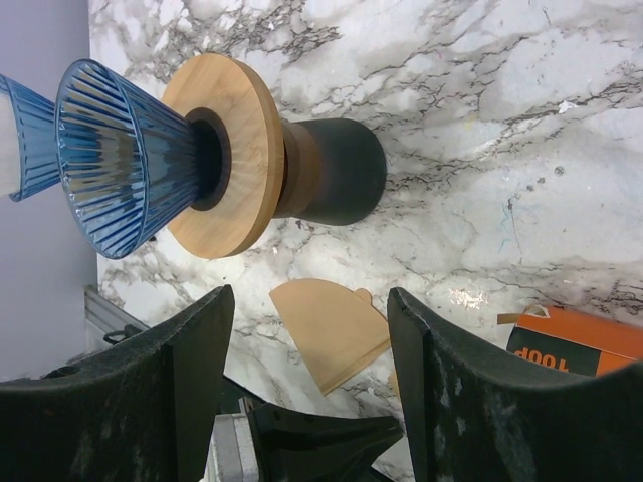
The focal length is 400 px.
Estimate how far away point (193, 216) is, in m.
0.25
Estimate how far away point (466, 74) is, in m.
0.27
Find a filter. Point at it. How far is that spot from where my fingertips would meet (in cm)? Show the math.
Where the fingertips would meet: pixel (309, 295), depth ≈ 14.9 cm
Filter: pixel (27, 145), depth ≈ 27.5 cm
Ahead = object depth − fingertip depth = 27.5 − 14.9 = 12.6 cm
Right of the fingertips ≈ -20.4 cm
Down from the fingertips ≈ -8.9 cm
Distance = √(ahead² + right² + down²) = √(12.6² + (-20.4)² + (-8.9)²) = 25.6 cm
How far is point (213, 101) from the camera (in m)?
0.22
